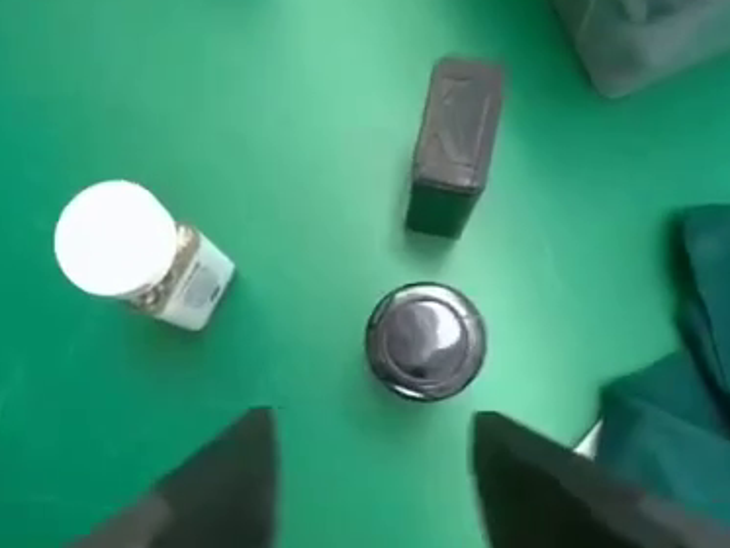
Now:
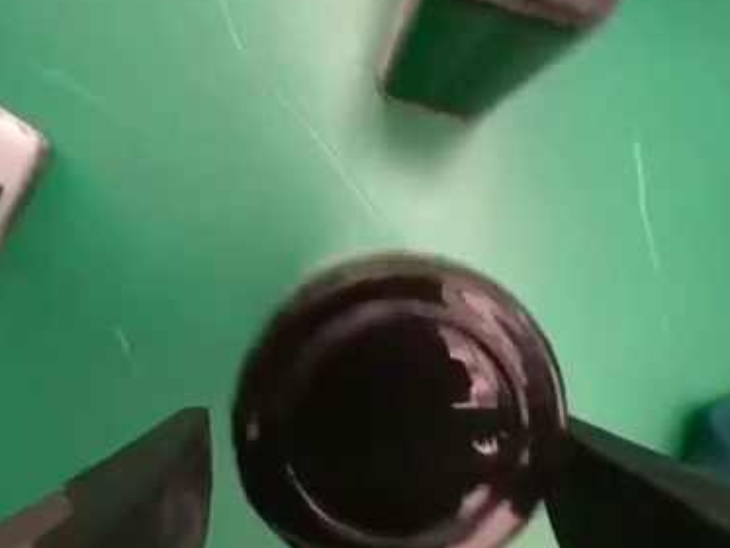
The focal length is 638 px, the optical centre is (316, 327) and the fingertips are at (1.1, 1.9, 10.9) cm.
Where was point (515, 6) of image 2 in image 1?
[448, 189]
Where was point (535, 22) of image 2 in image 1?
[458, 193]
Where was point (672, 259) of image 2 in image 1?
[576, 297]
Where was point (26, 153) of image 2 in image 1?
[229, 272]
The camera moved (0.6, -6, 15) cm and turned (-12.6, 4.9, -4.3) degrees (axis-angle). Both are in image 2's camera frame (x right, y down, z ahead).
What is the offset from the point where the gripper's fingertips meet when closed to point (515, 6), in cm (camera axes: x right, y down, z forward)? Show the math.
Same point in image 1: (448, 189)
Lens distortion: small
Without the rotation = (448, 189) rotated by (12.6, -4.9, 4.3) degrees = (415, 45)
Shift in x = 415 - 515 = -100 px
Pixels from centre = 415 - 316 = 99 px
Depth = (focal length * move right - pixels from centre * move ahead) / shift = (638 * 0.6 - 99 * 15) / (-100) = (382.8 - 1485) / (-100) = -1102.2 / (-100) = 11.0 cm
Right of the camera = (x - centre x) * depth / focal length = (515 - 316) * 11.0 / 638 = 3.4 cm
Down from the camera = (y - centre y) * depth / focal length = (6 - 327) * 11.0 / 638 = -5.5 cm
From the fingertips = (right, down, depth) - fingertips = (3.4, -5.5, 11.0) - (1.1, 1.9, 10.9) = (2.3, -7.4, 0.1) cm
If I closed now, would that point be between the fingertips? no
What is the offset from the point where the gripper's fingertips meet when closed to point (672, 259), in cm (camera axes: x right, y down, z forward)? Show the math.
Same point in image 1: (576, 297)
Lens distortion: small
Without the rotation = (576, 297) rotated by (12.6, -4.9, 4.3) degrees = (528, 174)
Shift in x = 528 - 672 = -144 px
Pixels from centre = 528 - 316 = 212 px
Depth = (focal length * move right - pixels from centre * move ahead) / shift = (638 * 0.6 - 212 * 15) / (-144) = (382.8 - 3180) / (-144) = -2797.2 / (-144) = 19.4 cm
Right of the camera = (x - centre x) * depth / focal length = (672 - 316) * 19.4 / 638 = 10.8 cm
Down from the camera = (y - centre y) * depth / focal length = (259 - 327) * 19.4 / 638 = -2.1 cm
From the fingertips = (right, down, depth) - fingertips = (10.8, -2.1, 19.4) - (1.1, 1.9, 10.9) = (9.7, -4.0, 8.5) cm
If I closed now, would that point be between the fingertips? no
